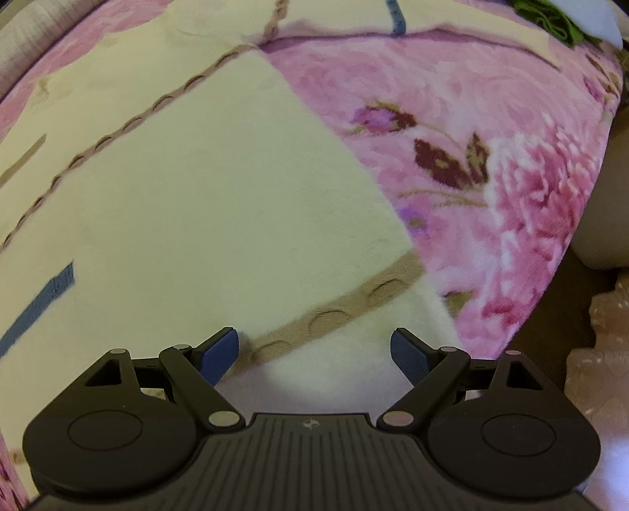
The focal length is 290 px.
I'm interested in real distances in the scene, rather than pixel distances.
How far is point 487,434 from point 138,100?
1.093ft

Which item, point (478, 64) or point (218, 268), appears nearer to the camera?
point (218, 268)

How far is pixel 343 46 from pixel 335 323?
26.2cm

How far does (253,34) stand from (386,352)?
30.3cm

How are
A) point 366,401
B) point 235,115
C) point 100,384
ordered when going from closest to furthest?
point 100,384 < point 366,401 < point 235,115

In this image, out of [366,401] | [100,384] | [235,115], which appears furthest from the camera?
[235,115]

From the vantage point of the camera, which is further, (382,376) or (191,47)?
(191,47)

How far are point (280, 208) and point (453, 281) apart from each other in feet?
0.390

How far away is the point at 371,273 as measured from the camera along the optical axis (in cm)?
16.3

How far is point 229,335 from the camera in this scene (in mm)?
124

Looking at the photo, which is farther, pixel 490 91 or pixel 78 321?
pixel 490 91

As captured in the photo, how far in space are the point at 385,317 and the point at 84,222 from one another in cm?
23.7

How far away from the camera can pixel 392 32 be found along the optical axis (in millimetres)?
230

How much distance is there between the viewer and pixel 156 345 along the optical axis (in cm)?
16.1

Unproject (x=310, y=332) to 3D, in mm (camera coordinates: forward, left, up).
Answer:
(159, 1, -36)

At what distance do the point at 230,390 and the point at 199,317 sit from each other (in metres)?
0.047

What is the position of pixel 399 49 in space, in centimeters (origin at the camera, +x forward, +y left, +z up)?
(22.7, -8.8, 22.2)

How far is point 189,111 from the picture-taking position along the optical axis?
201 millimetres

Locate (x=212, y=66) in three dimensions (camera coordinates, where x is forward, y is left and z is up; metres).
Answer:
(0.212, 0.093, 0.186)

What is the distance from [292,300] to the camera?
164 mm

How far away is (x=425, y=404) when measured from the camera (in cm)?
6.2

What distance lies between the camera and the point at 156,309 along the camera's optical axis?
0.166 meters

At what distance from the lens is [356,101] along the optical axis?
8.20 inches
